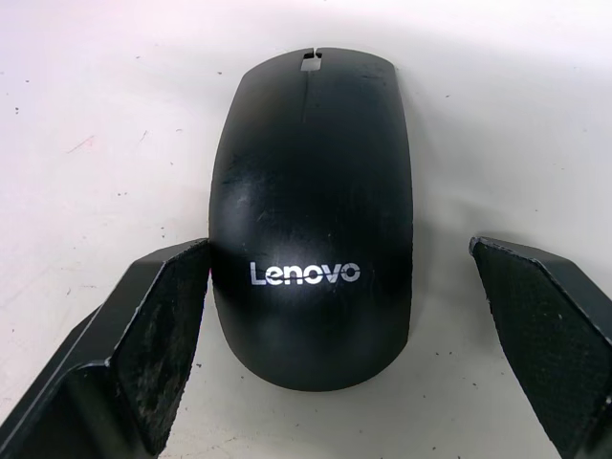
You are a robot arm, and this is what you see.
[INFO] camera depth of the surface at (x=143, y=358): 6.2 centimetres
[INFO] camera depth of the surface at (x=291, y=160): 9.9 centimetres
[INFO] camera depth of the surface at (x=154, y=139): 14.0 centimetres
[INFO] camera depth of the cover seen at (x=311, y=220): 9.2 centimetres
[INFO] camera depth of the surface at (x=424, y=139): 12.7 centimetres
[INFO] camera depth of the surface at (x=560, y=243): 10.7 centimetres
